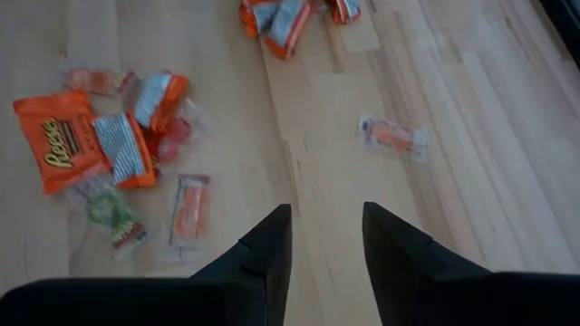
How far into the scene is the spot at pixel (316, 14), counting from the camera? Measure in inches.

13.2 inches

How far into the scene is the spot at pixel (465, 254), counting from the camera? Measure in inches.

10.6 inches

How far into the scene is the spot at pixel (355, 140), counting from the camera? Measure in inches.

11.5 inches

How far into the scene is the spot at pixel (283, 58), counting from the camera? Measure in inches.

12.2 inches

